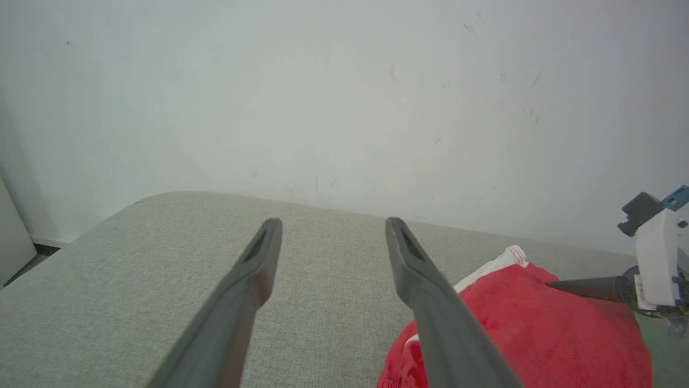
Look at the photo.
* **the garment seen at x=539, y=333 z distance from camera:** 23.2cm
* **measured depth of the white wall seen at x=323, y=81:** 50.2cm
* **camera-to-surface at x=525, y=292 distance:** 27.8cm
* **the surface at x=548, y=81 camera depth:** 47.7cm
* **camera depth of the surface at x=519, y=316:** 24.9cm
* **spatial distance the white wall seen at x=323, y=81 to the garment seen at x=539, y=333:** 49.3cm
* **range to the surface at x=322, y=166:** 58.0cm
* **camera-to-surface at x=274, y=318 distance:** 23.5cm
